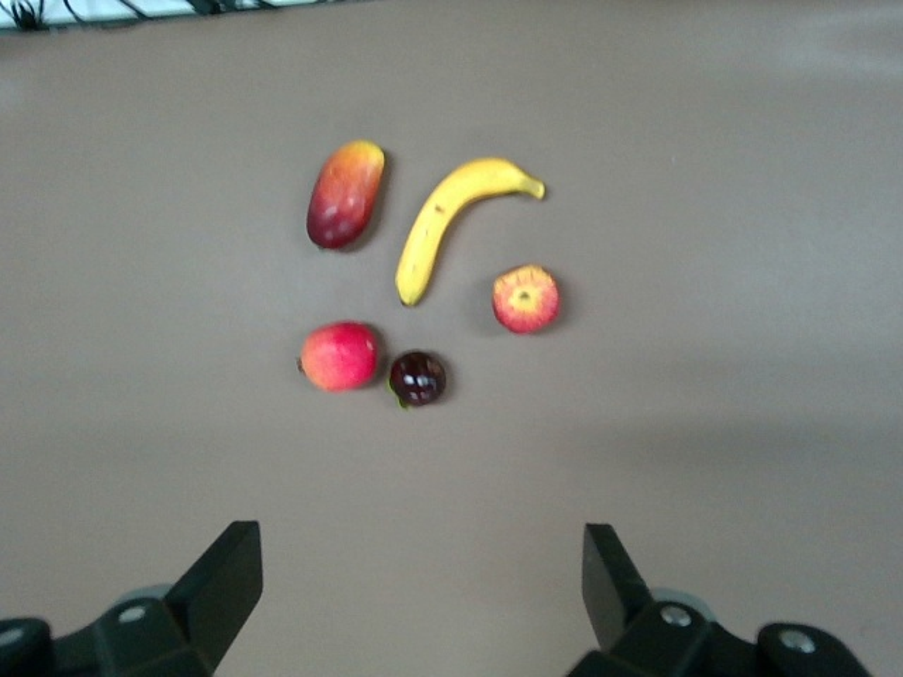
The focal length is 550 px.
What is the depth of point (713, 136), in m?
0.56
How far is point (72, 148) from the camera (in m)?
0.65
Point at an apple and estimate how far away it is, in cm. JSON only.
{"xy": [336, 360], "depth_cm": 56.0}
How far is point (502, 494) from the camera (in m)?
0.61
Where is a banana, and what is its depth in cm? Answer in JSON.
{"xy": [484, 177], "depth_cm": 56.0}
